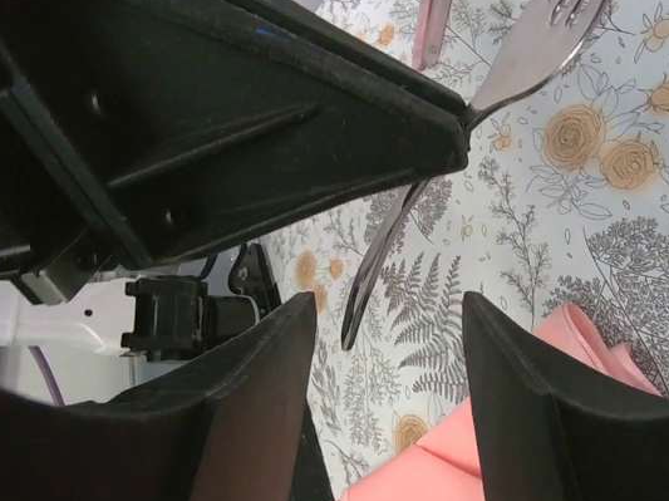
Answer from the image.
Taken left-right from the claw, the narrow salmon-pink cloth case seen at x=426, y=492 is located 2.3 cm right.
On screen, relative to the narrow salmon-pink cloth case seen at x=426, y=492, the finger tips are higher.
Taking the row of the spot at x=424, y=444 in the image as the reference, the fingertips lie above it.
